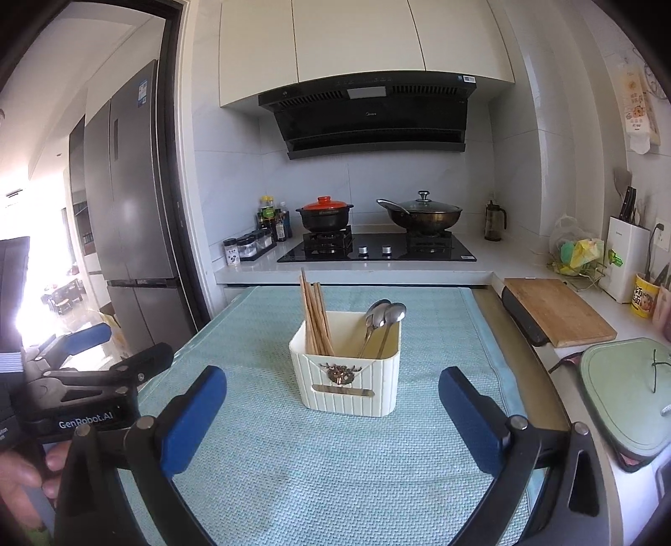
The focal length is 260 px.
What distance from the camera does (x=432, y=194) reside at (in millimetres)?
1188

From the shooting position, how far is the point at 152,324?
3.821 ft

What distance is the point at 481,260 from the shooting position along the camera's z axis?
2.682 feet

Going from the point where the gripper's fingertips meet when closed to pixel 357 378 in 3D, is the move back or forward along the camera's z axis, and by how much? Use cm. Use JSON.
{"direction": "forward", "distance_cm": 21.9}

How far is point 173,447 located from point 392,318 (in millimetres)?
387

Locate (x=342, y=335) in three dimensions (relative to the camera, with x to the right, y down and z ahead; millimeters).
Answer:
(20, 81, 466)

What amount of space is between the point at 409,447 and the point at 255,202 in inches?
50.86

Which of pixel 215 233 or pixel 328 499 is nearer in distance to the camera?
pixel 328 499

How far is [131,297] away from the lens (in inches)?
44.91

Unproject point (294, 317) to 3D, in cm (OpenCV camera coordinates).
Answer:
(-10.4, 7.5, 71.1)

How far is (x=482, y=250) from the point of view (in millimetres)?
928

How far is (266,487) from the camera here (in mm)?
269

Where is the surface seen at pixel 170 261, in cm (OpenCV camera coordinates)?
(-68.1, -12.4, 93.7)

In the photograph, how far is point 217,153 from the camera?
91.9 cm

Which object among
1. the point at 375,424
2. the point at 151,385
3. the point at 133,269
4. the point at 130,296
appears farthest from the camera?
the point at 130,296

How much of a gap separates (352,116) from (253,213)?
27.19 inches

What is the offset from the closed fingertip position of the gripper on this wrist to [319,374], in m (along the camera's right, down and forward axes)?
(-0.018, 0.085, 0.235)

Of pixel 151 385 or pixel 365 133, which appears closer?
pixel 151 385

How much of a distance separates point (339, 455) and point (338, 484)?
0.049 m

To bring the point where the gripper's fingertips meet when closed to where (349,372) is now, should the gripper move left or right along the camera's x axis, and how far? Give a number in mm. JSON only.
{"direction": "right", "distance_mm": 24}

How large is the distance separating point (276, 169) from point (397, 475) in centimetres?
144.5

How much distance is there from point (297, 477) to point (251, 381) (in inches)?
9.45

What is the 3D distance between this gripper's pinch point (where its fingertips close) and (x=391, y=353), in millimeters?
276

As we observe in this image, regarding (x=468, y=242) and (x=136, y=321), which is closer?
(x=468, y=242)

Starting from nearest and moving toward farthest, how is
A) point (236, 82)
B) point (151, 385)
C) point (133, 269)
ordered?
1. point (151, 385)
2. point (236, 82)
3. point (133, 269)

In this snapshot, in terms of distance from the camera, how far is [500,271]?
707 mm

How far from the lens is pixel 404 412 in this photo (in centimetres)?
38.2
